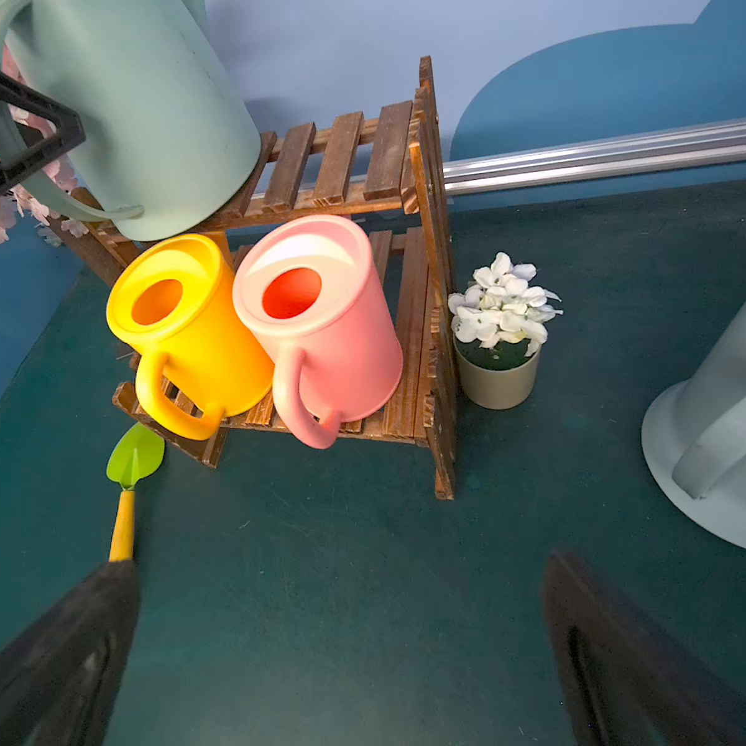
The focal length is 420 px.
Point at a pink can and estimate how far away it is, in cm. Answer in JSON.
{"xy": [334, 348], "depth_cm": 25.9}
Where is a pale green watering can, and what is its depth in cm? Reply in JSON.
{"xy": [122, 60], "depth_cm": 25.2}
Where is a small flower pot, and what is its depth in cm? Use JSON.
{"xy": [500, 390], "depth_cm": 42.6}
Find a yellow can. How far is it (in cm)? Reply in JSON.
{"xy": [217, 348], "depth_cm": 31.3}
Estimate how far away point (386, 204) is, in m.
0.29
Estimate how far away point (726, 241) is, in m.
0.48
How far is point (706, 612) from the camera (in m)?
0.32
